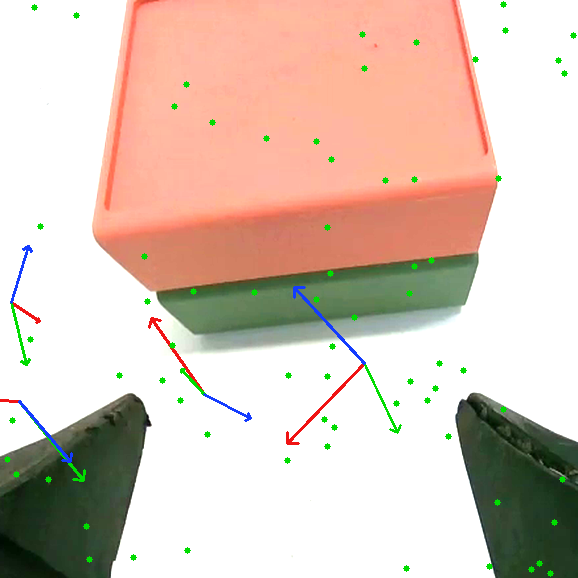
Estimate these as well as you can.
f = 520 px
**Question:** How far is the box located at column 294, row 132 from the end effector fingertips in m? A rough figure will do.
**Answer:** roughly 0.16 m

